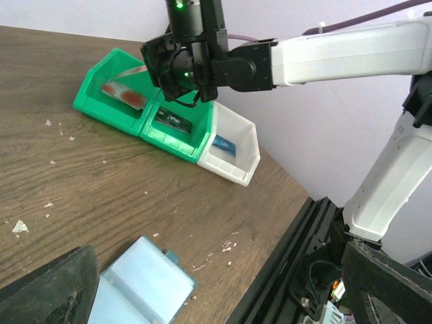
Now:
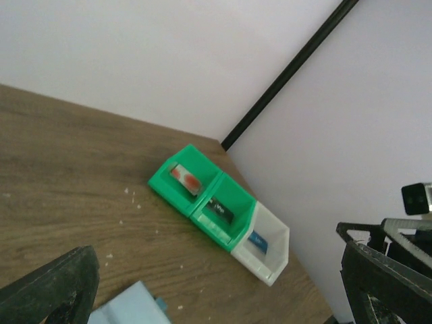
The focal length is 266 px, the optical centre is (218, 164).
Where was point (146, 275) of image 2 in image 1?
[104, 213]
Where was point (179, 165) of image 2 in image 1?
[110, 79]
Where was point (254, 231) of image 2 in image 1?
[218, 135]
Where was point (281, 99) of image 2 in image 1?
out of view
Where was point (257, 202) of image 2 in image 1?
[215, 103]
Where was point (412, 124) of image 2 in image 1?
out of view
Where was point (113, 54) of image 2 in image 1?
out of view
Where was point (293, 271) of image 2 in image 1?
[265, 165]
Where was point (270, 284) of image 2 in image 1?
[246, 184]
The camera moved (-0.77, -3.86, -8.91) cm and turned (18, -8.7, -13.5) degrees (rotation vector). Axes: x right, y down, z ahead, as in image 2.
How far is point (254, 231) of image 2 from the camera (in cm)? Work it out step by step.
Match in image 1: (218, 135)
Lens distortion: small
Without the rotation = (218, 135) rotated by (-18, 8.7, 13.5) degrees = (256, 225)
Disparity in y = 225 - 231 = -6 px, too small to triangulate
Depth by eye ≈ 75.4 cm
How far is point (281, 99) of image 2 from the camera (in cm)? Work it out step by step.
Match in image 1: out of view, so can't triangulate
Depth by eye ≈ 98.2 cm
